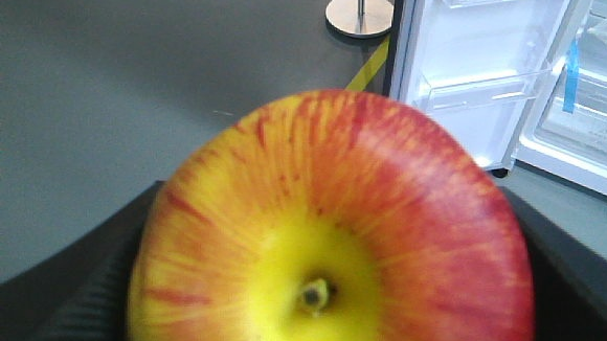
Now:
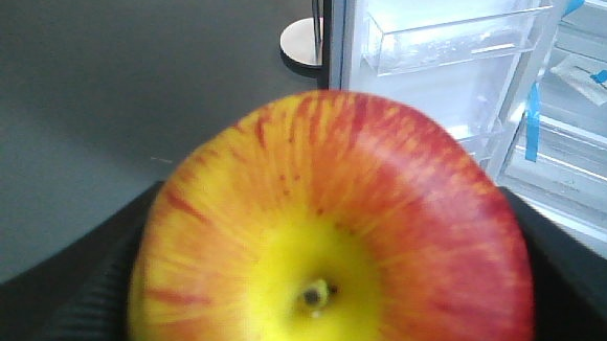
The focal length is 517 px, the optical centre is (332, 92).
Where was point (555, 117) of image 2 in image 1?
[592, 70]
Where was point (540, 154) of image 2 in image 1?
[577, 104]
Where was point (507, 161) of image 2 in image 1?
[545, 113]
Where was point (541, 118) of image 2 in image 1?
[580, 71]
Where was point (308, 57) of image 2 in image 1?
[352, 27]
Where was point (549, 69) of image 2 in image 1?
[587, 30]
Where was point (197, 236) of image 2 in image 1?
moved
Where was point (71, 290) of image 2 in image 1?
on the gripper
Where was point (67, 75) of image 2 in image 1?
[130, 40]
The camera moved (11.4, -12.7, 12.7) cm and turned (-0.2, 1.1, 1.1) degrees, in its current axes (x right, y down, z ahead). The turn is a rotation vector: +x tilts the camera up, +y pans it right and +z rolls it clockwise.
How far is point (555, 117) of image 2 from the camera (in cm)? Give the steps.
Same point in image 1: (592, 70)
Lens distortion: small
Corrected for the turn = (592, 70) rotated by (0.2, -1.1, -1.1) degrees = (579, 64)
Shift in y = 64 - 117 = -53 px
Pixels from centre = 64 - 92 = -28 px
Depth = (focal length * move down - pixels from centre * move ahead) / shift = (517 * (-12.7) - (-28) * 12.7) / (-53) = (-6565.9 - (-355.6)) / (-53) = -6210.3 / (-53) = 117.2 cm
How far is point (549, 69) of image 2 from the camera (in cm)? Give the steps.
Same point in image 1: (587, 30)
Lens distortion: small
Corrected for the turn = (587, 30) rotated by (0.2, -1.1, -1.1) degrees = (574, 24)
Shift in y = 24 - 69 = -45 px
Pixels from centre = 24 - 92 = -68 px
Depth = (focal length * move down - pixels from centre * move ahead) / shift = (517 * (-12.7) - (-68) * 12.7) / (-45) = (-6565.9 - (-863.6)) / (-45) = -5702.3 / (-45) = 126.7 cm
